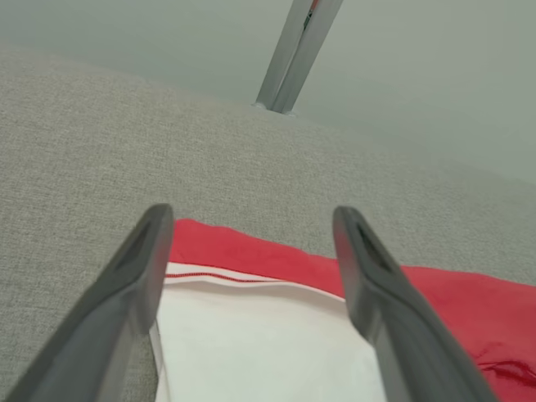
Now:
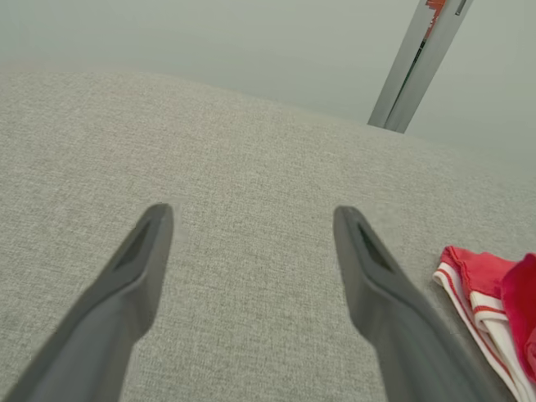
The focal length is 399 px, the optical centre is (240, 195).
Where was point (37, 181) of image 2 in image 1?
out of view
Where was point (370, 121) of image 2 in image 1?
[258, 98]
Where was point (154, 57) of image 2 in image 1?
[21, 21]
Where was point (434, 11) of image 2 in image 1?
out of view
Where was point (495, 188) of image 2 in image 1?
[359, 171]
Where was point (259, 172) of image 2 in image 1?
[114, 166]
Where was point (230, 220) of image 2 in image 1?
[72, 226]
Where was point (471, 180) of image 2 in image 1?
[337, 164]
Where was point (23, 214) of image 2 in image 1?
out of view
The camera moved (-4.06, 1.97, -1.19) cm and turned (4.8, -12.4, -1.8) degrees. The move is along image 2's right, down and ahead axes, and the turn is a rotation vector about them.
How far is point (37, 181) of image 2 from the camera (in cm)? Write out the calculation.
Same point in image 1: out of view, so can't triangulate
Estimated depth: about 25.5 cm
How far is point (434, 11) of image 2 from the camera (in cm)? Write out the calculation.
Same point in image 1: out of view, so can't triangulate
Estimated depth: about 63.7 cm
